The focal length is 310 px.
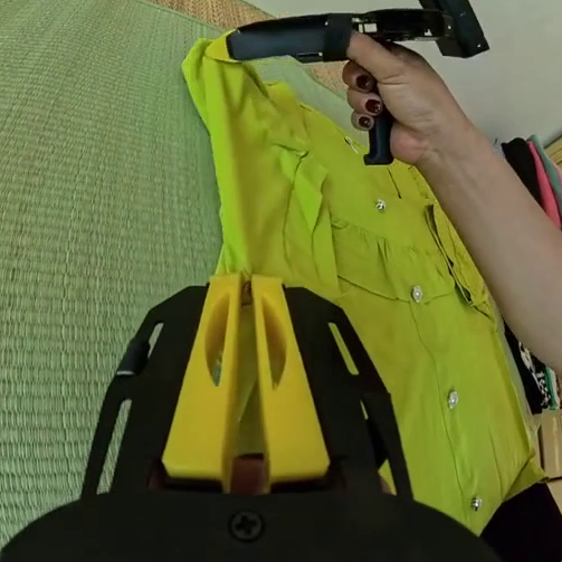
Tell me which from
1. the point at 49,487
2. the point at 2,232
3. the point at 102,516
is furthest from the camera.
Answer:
the point at 2,232

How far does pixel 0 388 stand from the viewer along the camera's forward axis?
0.416 ft

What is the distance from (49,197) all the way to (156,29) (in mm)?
358

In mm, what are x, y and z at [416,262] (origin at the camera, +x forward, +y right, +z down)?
(486, 218, -31)

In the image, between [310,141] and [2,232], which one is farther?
[310,141]

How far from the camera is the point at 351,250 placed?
37.4 centimetres

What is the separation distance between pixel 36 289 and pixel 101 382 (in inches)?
2.88

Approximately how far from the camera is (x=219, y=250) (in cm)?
26.6

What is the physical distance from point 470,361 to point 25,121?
2.212 feet

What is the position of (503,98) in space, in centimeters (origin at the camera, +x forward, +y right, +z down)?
(108.3, 100.9, -80.5)

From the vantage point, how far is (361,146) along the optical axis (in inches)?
22.53

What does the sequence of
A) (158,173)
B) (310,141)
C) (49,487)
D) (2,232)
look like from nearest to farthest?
(49,487) < (2,232) < (158,173) < (310,141)

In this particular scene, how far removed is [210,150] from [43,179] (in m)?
0.172

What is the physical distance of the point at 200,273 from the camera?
244mm

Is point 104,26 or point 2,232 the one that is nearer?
point 2,232

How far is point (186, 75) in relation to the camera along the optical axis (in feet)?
1.066

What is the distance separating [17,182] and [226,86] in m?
0.248

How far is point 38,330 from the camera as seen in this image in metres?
0.154

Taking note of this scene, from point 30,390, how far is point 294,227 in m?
0.267

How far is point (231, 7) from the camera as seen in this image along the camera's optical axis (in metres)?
0.582

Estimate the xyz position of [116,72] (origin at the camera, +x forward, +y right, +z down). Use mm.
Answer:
(280, -178, -239)

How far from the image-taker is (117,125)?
0.829 feet
